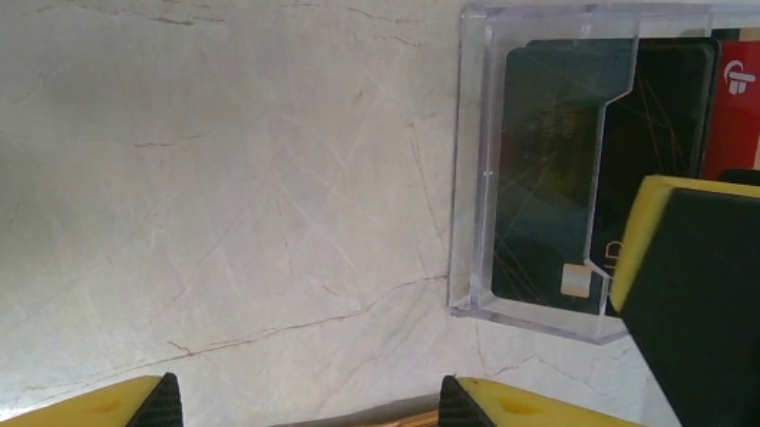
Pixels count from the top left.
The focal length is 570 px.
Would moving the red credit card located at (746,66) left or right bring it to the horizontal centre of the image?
left
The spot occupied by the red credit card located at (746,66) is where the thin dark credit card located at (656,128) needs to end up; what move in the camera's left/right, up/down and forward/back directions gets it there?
right: 3.0 centimeters / up: 1.9 centimeters / forward: 0.5 centimeters
